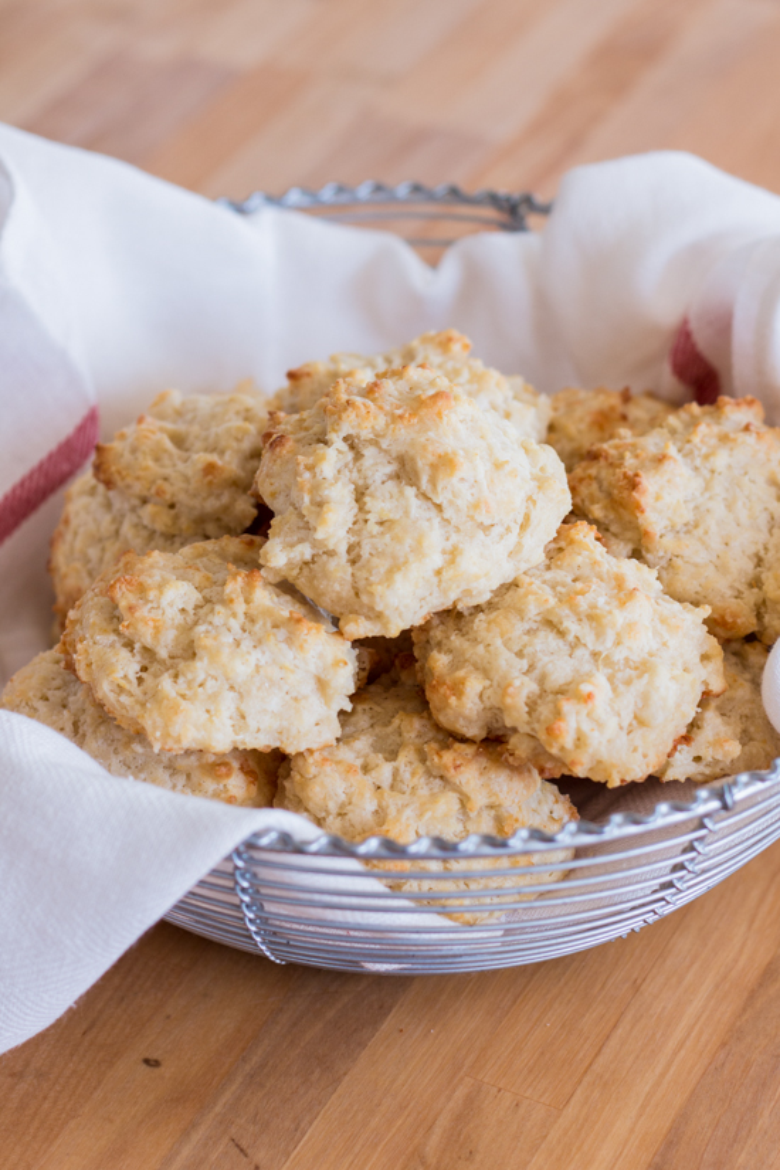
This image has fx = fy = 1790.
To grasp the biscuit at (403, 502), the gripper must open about 6.8 cm.
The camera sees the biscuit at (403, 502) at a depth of 41.1 cm.
